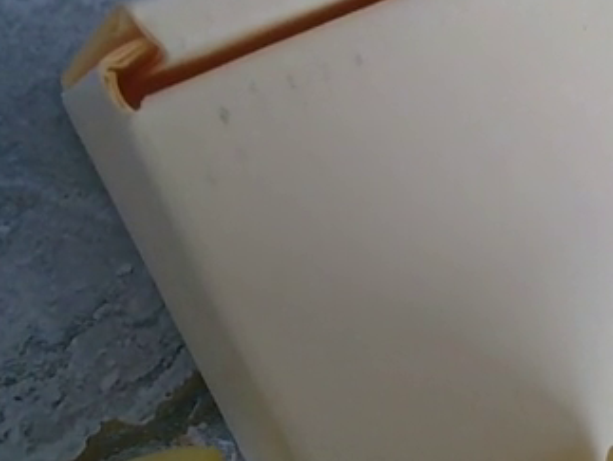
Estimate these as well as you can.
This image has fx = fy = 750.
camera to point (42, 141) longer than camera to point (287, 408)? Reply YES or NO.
YES
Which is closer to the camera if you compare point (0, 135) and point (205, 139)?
Point (205, 139)
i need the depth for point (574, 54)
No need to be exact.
9 centimeters
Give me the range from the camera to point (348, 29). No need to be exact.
8 centimeters
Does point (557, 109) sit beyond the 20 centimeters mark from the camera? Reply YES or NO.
NO
